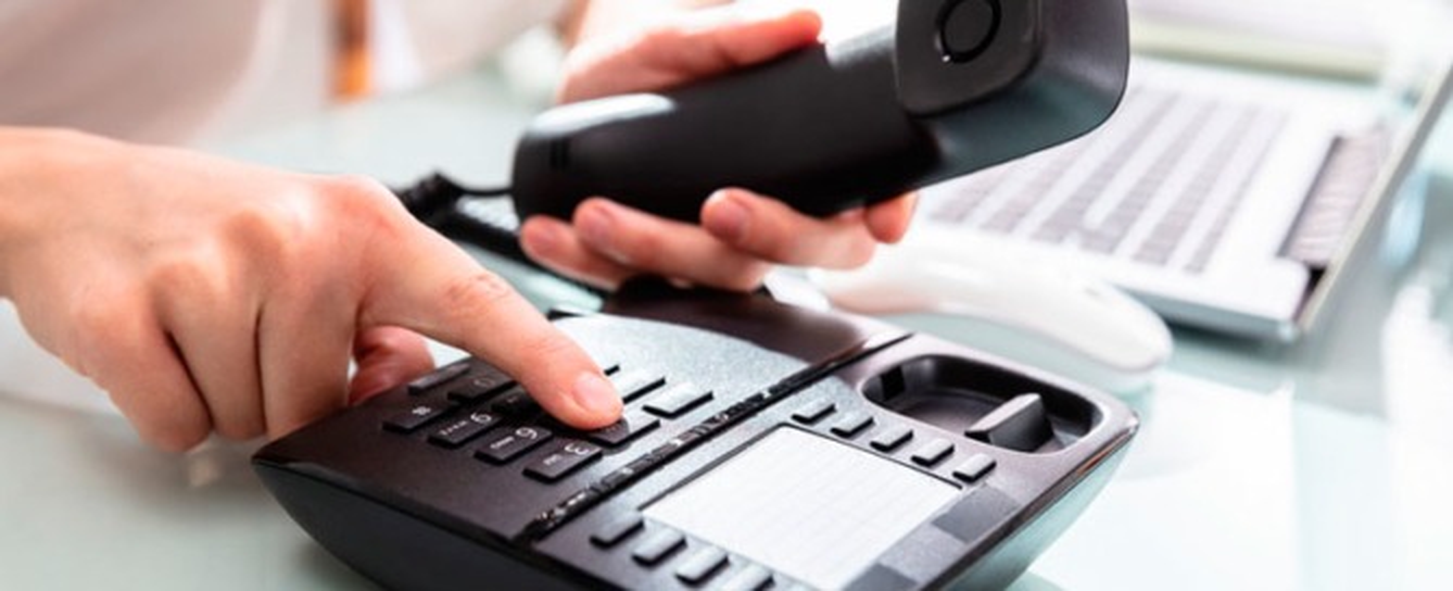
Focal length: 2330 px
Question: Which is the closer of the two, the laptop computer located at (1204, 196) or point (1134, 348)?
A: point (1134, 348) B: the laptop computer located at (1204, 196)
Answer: A

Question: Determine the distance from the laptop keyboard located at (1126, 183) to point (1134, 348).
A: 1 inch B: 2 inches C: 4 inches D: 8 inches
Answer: D

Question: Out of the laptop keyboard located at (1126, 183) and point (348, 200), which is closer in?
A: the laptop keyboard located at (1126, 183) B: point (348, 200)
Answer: B

